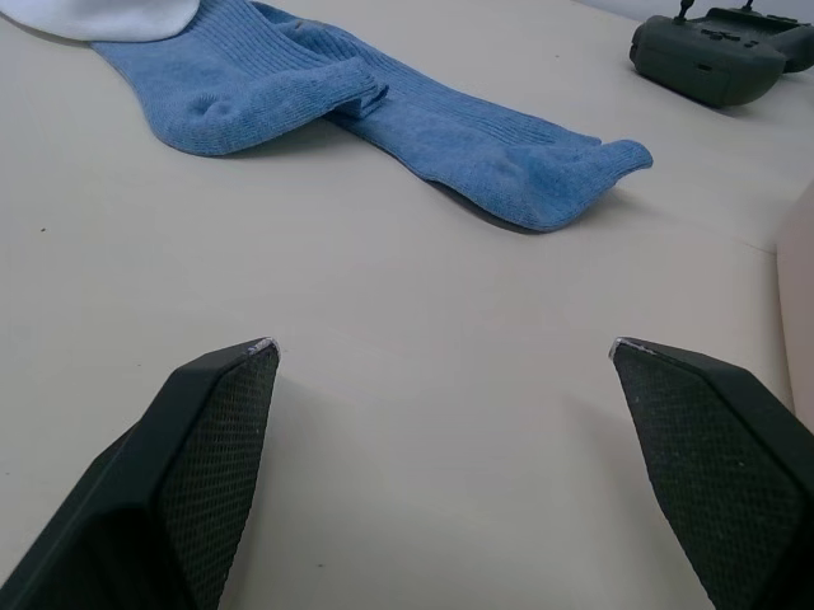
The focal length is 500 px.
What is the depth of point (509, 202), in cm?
17.9
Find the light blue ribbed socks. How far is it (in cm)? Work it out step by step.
Location: (369, 108)
Edge pixels: (93, 48), (638, 170)
Apparent size = √((638 - 93)² + (170 - 48)²) = 558 px
Real size ≈ 24.5 cm
Distance = focal length · real size / apparent size = 500 · 24.5 / 558 = 22.0 cm
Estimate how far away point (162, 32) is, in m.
0.236
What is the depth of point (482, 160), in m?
0.193
